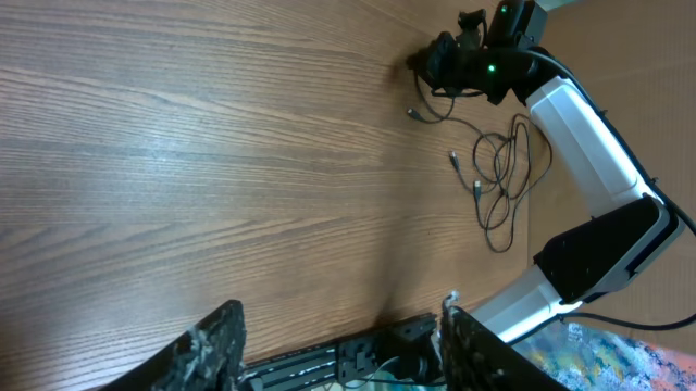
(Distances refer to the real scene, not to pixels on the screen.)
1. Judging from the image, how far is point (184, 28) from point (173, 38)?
2.0 centimeters
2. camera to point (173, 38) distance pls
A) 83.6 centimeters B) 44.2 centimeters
B)
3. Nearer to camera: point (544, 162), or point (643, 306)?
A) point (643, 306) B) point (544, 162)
A)
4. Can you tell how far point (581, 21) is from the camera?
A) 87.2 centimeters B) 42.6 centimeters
A)
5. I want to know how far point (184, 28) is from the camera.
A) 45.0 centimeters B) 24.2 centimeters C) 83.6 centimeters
A)
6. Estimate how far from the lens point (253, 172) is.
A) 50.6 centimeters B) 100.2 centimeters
A)
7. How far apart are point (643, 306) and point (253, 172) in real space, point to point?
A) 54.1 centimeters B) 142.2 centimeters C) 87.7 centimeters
C)
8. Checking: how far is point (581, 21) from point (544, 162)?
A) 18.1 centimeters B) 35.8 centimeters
B)
